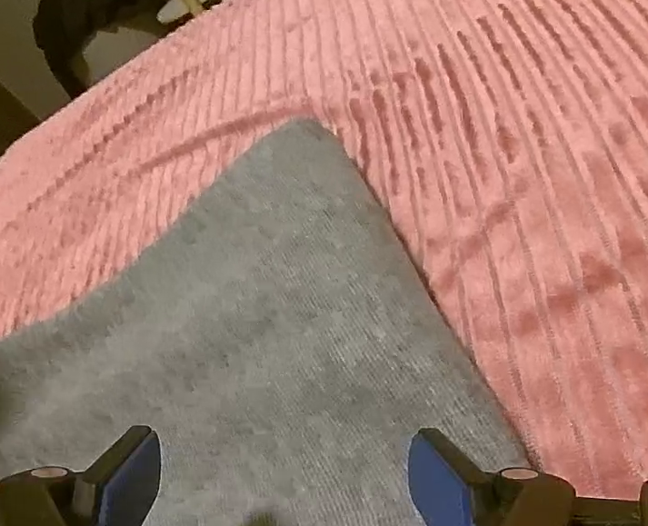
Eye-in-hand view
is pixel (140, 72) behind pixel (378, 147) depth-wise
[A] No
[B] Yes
B

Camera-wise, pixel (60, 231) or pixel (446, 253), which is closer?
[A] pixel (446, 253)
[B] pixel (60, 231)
A

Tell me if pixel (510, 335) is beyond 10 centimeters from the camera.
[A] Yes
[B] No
A

